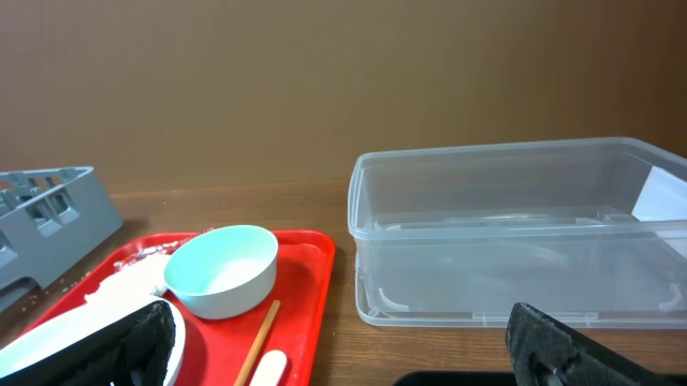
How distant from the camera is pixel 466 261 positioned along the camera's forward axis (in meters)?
0.29

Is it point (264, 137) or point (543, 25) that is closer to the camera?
point (543, 25)

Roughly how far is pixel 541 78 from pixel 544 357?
54.5 cm

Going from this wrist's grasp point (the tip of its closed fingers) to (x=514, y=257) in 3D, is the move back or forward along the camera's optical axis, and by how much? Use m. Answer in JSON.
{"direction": "forward", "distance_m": 0.186}

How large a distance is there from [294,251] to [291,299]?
8.6 centimetres

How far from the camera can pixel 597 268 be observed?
0.28 meters

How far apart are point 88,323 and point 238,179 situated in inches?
13.91

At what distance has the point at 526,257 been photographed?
0.28 metres

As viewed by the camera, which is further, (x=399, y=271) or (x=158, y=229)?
(x=158, y=229)

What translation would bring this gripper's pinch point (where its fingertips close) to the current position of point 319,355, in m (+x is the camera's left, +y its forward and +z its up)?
(0.018, 0.207, -0.107)

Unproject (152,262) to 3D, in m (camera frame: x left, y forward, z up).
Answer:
(0.222, 0.410, -0.083)

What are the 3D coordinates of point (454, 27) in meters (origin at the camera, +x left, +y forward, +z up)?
(-0.164, 0.497, 0.236)

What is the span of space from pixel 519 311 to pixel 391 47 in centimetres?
49.6

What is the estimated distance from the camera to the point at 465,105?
1.792 feet

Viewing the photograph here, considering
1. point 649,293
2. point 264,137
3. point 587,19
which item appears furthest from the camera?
point 264,137

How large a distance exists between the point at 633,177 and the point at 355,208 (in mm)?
314

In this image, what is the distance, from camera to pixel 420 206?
0.46 meters

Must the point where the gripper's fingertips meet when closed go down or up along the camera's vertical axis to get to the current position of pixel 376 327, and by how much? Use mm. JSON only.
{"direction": "down", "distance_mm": 91}

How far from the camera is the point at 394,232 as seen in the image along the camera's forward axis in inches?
11.06

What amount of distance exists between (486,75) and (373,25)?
7.34 inches

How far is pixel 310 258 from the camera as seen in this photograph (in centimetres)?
42.3

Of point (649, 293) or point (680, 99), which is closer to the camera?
point (649, 293)

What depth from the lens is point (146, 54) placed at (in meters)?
0.56

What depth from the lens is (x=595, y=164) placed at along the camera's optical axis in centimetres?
40.0

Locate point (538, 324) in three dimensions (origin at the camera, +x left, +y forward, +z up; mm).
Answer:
(-46, 81, -31)

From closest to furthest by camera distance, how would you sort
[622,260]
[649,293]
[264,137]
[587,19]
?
[622,260] < [649,293] < [587,19] < [264,137]

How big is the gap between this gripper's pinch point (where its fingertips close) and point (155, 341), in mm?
47
